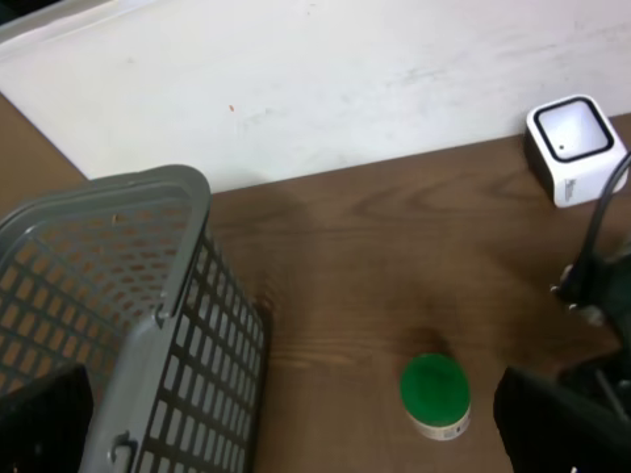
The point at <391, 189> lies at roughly 0.694 meters from the camera.
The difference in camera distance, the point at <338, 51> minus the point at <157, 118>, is -0.105 meters.
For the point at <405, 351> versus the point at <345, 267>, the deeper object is the point at <345, 267>.
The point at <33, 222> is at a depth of 0.476 meters.
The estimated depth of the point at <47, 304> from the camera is 0.509 meters.
